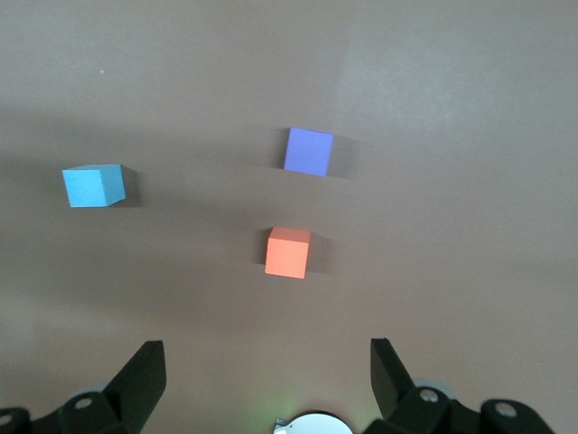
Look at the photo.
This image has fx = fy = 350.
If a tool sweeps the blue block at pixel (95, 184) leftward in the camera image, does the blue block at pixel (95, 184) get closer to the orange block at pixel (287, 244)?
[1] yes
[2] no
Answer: [2]
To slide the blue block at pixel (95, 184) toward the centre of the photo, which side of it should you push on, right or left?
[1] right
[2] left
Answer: [2]
